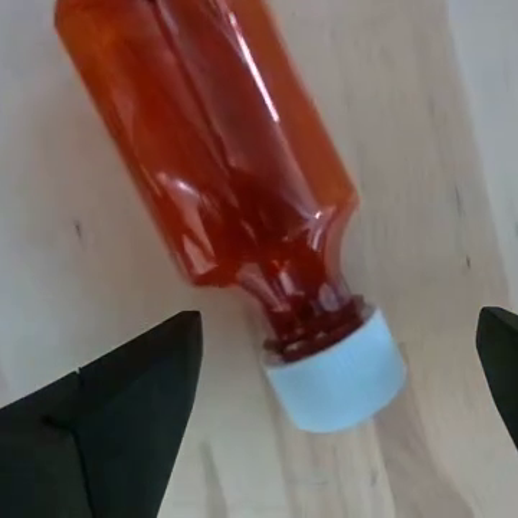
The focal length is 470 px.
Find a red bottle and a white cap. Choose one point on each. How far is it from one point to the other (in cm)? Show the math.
Red bottle: pixel (182, 59), depth: about 9.0 cm
White cap: pixel (341, 383), depth: about 10.3 cm
Difference across the image: about 7.3 cm
Depth difference = 10.3 - 9.0 = 1.3 cm
Straight-line distance = sqrt(difference across the image^2 + depth difference^2) = sqrt(7.3^2 + 1.3^2) = 7.4 cm
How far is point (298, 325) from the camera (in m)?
0.10
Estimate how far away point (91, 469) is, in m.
0.06
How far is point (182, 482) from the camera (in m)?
0.13
